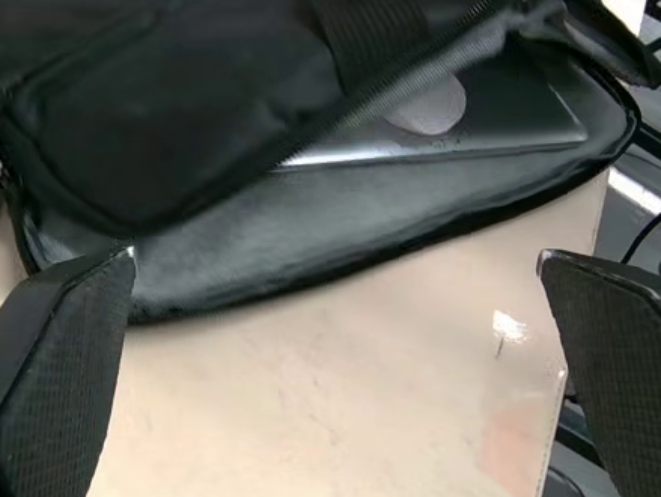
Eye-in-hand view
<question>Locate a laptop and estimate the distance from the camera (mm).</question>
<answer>(459,122), 323 mm</answer>
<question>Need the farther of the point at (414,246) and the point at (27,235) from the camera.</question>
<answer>I think the point at (414,246).</answer>
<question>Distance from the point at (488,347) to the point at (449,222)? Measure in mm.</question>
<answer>Looks like 67 mm.</answer>
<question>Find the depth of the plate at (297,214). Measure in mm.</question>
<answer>I'd need a view that shows the plate, and this one doesn't.</answer>
